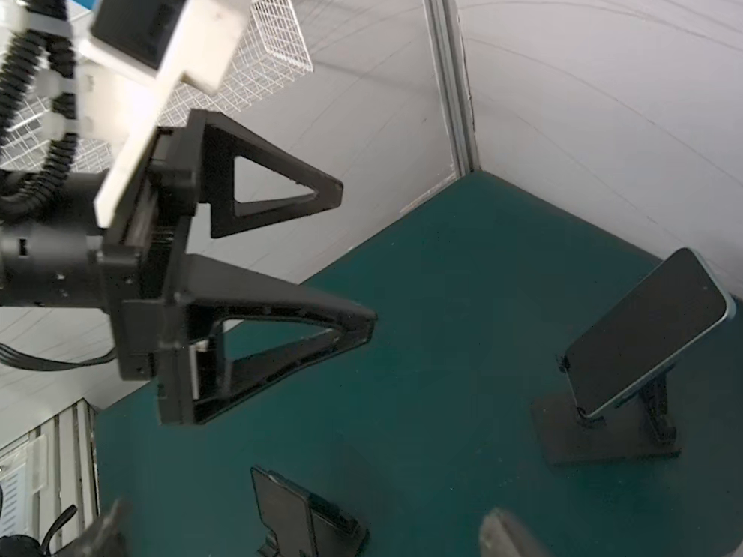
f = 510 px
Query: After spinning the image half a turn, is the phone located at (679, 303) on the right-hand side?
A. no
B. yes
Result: A. no
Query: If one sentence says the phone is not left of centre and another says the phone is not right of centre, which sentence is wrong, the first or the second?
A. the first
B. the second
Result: B. the second
